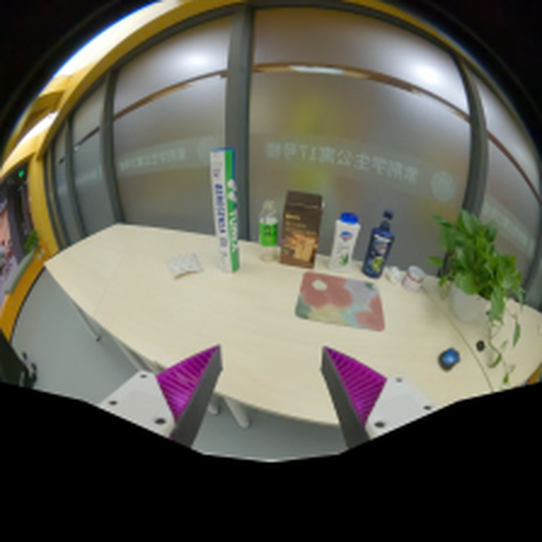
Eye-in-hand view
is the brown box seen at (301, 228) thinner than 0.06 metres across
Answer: no
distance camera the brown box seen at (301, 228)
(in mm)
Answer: 640 millimetres
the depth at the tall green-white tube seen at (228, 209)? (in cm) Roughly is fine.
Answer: 56 centimetres
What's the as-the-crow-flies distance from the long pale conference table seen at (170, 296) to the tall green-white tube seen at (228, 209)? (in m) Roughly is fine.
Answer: 0.31 metres
